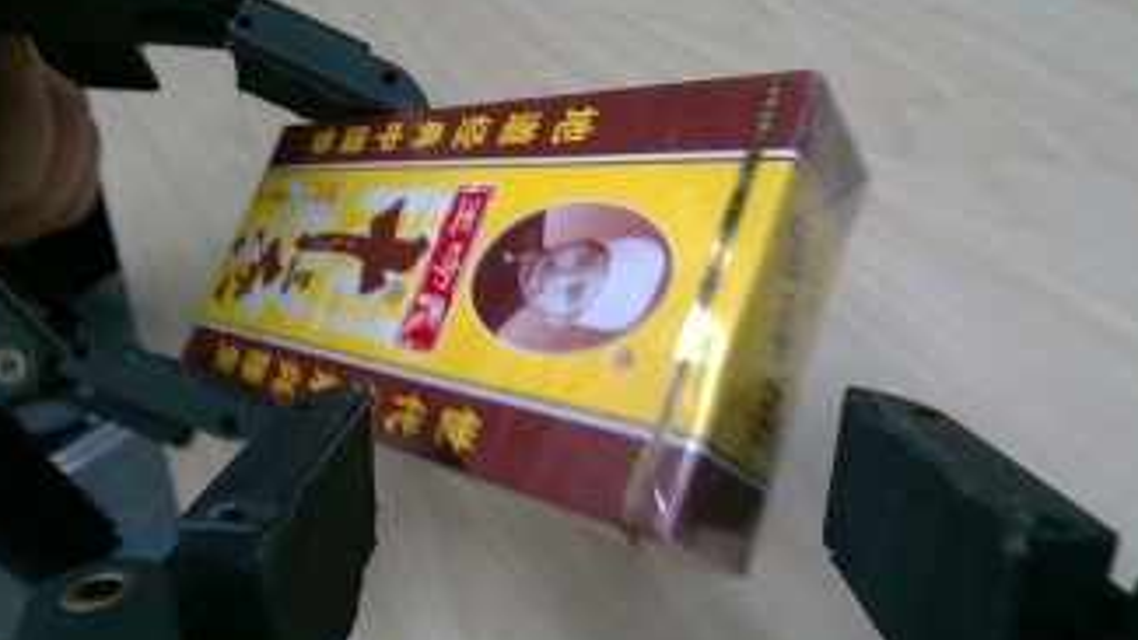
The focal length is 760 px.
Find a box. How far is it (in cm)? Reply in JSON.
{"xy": [547, 260], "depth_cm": 10.7}
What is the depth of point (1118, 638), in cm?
6.4
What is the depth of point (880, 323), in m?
0.19
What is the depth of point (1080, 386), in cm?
16.7
